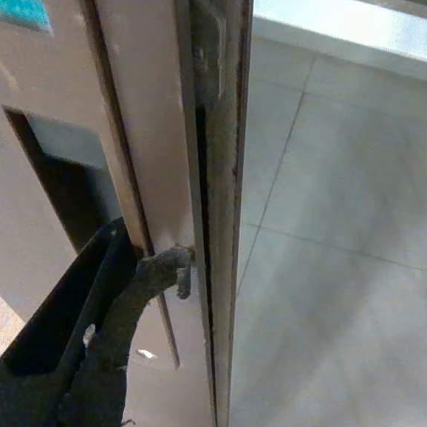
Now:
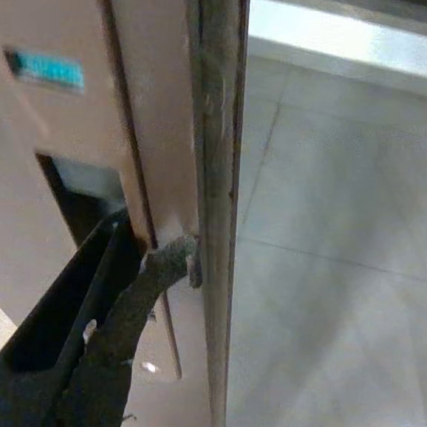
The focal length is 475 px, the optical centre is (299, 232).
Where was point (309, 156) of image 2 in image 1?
[331, 146]
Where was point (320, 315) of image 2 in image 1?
[337, 308]
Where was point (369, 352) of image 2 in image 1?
[386, 347]
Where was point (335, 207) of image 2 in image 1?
[356, 199]
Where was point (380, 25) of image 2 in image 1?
[409, 14]
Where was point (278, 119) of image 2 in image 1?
[301, 108]
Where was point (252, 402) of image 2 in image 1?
[266, 392]
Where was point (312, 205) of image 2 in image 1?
[333, 196]
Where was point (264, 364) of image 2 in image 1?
[279, 355]
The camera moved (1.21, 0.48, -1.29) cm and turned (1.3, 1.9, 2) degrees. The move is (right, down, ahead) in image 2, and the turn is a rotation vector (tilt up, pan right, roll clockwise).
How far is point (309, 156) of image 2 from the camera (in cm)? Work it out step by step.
Match in image 1: (331, 146)
Lens distortion: small
With the camera's turn undone = (331, 146) rotated by (-1.3, -1.9, -2) degrees = (312, 156)
Disparity in x = 312 - 309 = 3 px, too small to triangulate
Depth by eye ~ 155.3 cm
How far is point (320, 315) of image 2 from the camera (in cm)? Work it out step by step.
Match in image 1: (337, 308)
Lens distortion: small
With the camera's turn undone = (337, 308) rotated by (-1.3, -1.9, -2) degrees = (324, 318)
Disparity in x = 324 - 320 = 4 px, too small to triangulate
Depth by eye ~ 129.7 cm
